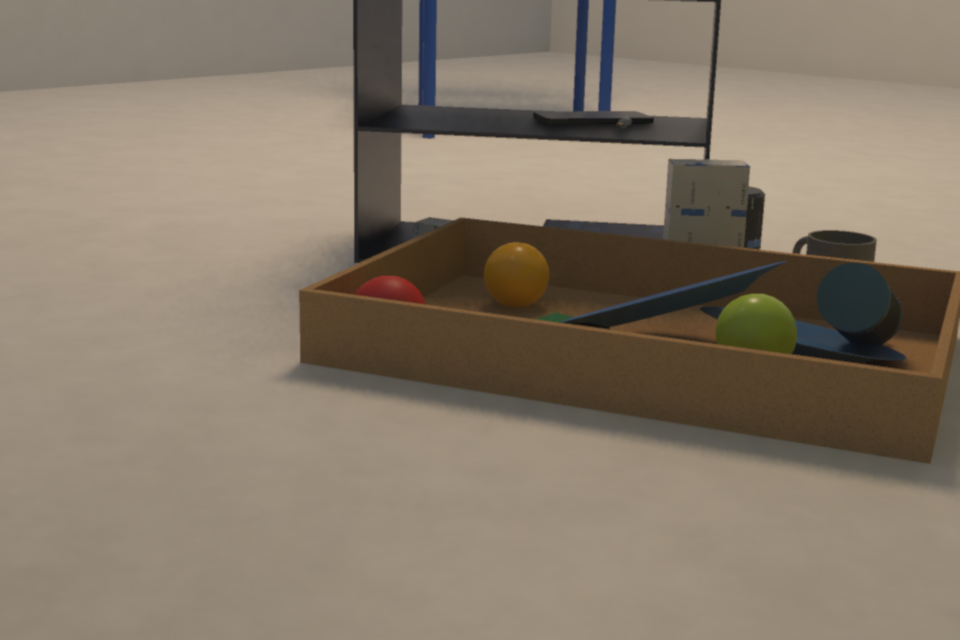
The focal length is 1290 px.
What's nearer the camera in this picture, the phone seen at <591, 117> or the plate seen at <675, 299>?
the plate
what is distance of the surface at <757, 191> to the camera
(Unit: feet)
5.4 ft
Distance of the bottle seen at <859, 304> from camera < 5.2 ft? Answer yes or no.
yes
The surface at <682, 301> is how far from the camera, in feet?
4.0 ft
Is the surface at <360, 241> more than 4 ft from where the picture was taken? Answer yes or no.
yes
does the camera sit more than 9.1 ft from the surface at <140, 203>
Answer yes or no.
no
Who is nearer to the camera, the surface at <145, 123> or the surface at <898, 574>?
the surface at <898, 574>
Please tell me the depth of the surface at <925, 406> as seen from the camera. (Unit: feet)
3.5 ft
